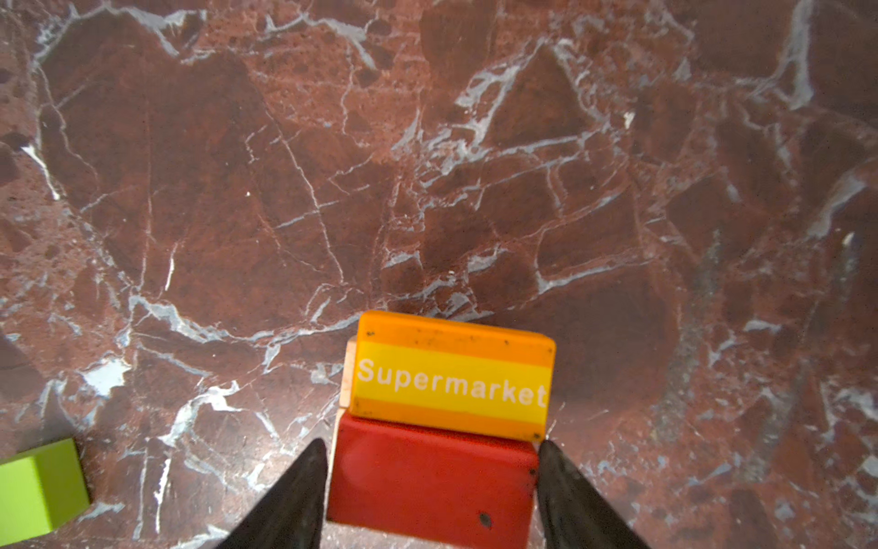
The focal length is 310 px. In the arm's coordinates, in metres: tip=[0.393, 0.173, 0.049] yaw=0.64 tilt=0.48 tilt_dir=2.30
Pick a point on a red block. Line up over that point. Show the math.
Red block: at (428, 479)
Going straight down, the gripper lands at: (424, 453)
Offset right in the picture ≈ 0.002 m
Offset up in the picture ≈ -0.004 m
Picture right, in the arm's axes = (cos(yaw), sin(yaw)) = (cos(0.64), sin(0.64)) = (0.802, 0.597)
Picture up, in the arm's axes = (-sin(yaw), cos(yaw)) = (-0.597, 0.802)
Move = offset right * picture right + offset up * picture up = 0.002 * (0.802, 0.597) + (-0.004) * (-0.597, 0.802) = (0.004, -0.002) m
Target = tip + move = (0.393, 0.173) + (0.004, -0.002) = (0.397, 0.171) m
Length of the move = sqrt(0.004^2 + (-0.002)^2) = 0.004 m
Already lined up (within 0.02 m)? 0.004 < 0.02, so yes
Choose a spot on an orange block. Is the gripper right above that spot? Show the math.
Orange block: at (451, 376)
Going straight down, the gripper lands at: (424, 453)
Offset right in the picture ≈ 0.009 m
Offset up in the picture ≈ 0.023 m
Picture right, in the arm's axes = (cos(yaw), sin(yaw)) = (cos(0.64), sin(0.64)) = (0.802, 0.597)
Picture up, in the arm's axes = (-sin(yaw), cos(yaw)) = (-0.597, 0.802)
Move = offset right * picture right + offset up * picture up = 0.009 * (0.802, 0.597) + 0.023 * (-0.597, 0.802) = (-0.007, 0.024) m
Target = tip + move = (0.393, 0.173) + (-0.007, 0.024) = (0.386, 0.197) m
Length of the move = sqrt((-0.007)^2 + 0.024^2) = 0.025 m
Lined up (within 0.02 m)? 0.025 >= 0.02, so no
